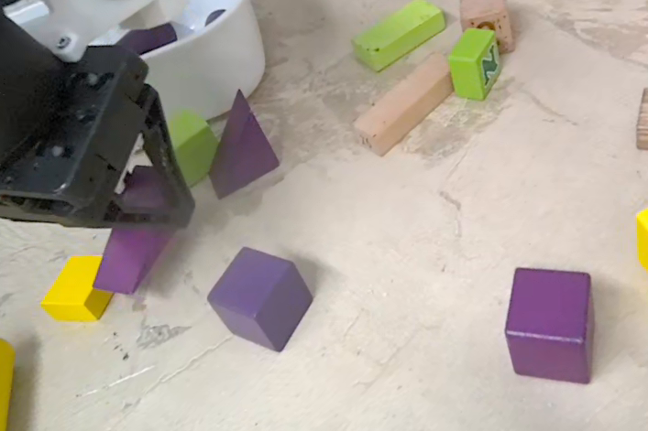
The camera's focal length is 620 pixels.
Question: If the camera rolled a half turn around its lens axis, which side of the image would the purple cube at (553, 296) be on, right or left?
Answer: Left

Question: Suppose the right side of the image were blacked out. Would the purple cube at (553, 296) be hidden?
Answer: Yes

